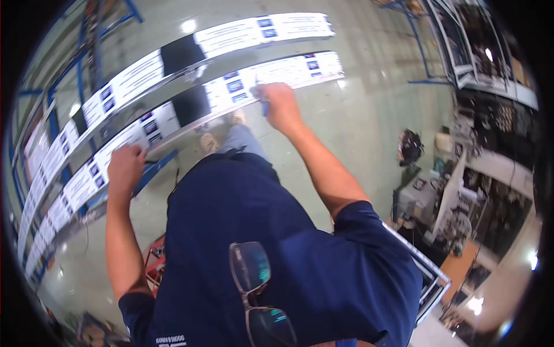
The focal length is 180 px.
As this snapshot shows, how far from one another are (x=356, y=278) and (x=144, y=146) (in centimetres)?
51.9

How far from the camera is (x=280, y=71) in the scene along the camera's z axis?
0.443 meters

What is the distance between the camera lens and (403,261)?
0.172 metres

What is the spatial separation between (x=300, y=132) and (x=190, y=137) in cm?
108.0

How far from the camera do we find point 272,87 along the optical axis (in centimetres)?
37.9

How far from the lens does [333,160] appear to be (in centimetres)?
39.6

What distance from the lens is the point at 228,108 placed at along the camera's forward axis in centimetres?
42.3

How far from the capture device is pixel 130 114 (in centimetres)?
98.4

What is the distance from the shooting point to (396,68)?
1717mm

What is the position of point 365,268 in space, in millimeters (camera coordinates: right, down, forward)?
(107, 110, 173)

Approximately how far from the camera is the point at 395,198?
233.7cm

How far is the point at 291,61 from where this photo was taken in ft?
1.443

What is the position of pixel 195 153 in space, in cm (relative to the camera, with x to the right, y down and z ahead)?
(-60.7, -18.0, 124.1)

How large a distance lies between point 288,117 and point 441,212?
2328 mm

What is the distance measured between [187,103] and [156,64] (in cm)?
15.2

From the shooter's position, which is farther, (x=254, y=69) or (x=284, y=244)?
(x=254, y=69)

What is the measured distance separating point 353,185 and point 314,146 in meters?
0.126

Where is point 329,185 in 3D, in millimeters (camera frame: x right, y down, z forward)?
(121, 18, 392)

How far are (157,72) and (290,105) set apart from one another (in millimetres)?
366
